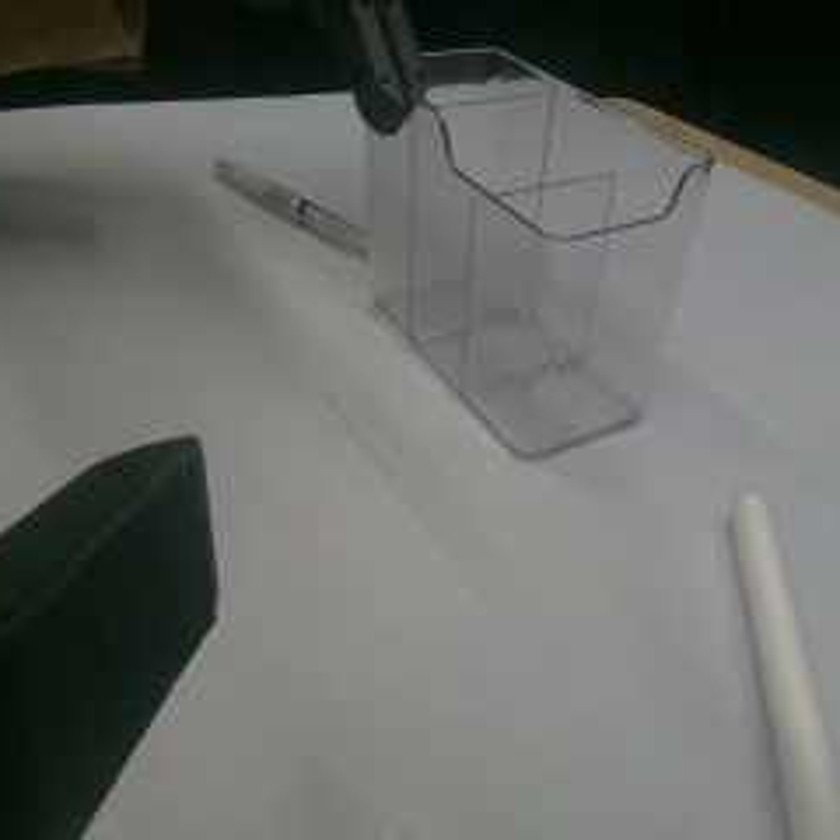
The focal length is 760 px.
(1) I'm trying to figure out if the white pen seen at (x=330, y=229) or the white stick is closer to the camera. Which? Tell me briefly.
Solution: The white stick, I think.
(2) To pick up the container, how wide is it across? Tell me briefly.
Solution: Best guess: 12.7 cm.
